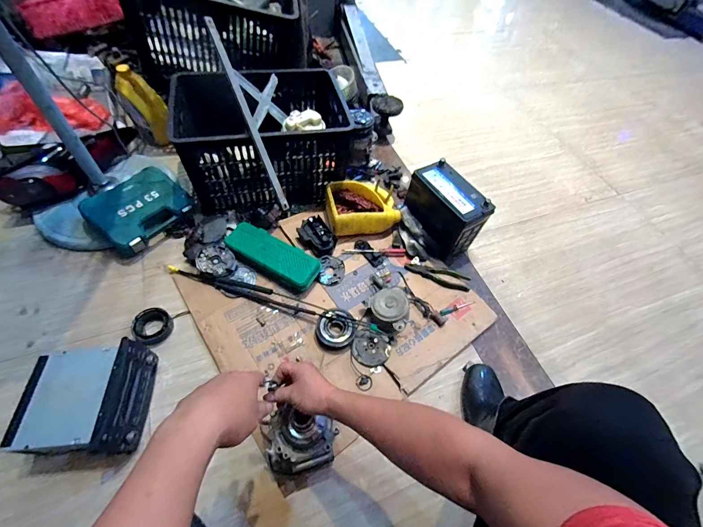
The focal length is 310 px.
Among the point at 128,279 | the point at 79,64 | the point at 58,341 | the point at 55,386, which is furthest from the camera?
the point at 79,64

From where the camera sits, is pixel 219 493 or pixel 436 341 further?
pixel 436 341

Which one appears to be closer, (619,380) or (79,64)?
(619,380)

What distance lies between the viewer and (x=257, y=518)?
616 millimetres

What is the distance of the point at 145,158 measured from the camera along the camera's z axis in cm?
114.2

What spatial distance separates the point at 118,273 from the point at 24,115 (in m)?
0.67

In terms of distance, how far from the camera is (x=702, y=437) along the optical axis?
34.48 inches

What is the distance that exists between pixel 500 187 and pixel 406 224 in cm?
58.5

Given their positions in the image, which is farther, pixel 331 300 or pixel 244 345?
pixel 331 300

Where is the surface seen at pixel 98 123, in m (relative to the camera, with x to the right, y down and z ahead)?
(-0.842, -0.466, 1.048)

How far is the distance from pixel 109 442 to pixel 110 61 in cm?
143.2

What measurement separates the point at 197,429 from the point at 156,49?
121.7cm

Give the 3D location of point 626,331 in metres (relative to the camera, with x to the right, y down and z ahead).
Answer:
(0.881, 0.219, 1.010)

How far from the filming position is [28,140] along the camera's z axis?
1031mm

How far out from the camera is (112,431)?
59.7 centimetres

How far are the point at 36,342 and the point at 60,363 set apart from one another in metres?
0.26

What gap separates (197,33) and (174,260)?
729 mm

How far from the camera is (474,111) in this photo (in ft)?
4.74

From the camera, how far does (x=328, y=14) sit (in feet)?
5.75

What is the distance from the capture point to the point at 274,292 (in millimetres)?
855

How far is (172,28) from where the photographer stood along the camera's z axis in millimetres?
978

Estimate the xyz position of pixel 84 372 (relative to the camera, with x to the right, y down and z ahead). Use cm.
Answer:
(-52.5, 21.4, 62.0)

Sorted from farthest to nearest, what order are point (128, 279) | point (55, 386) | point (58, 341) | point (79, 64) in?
point (79, 64), point (128, 279), point (58, 341), point (55, 386)
